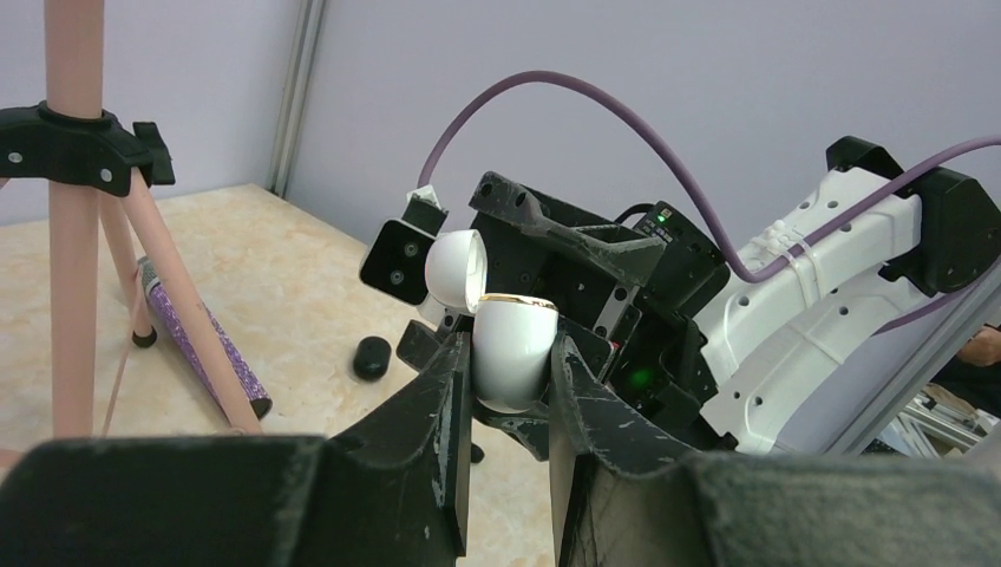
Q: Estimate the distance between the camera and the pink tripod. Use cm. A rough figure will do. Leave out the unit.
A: 21
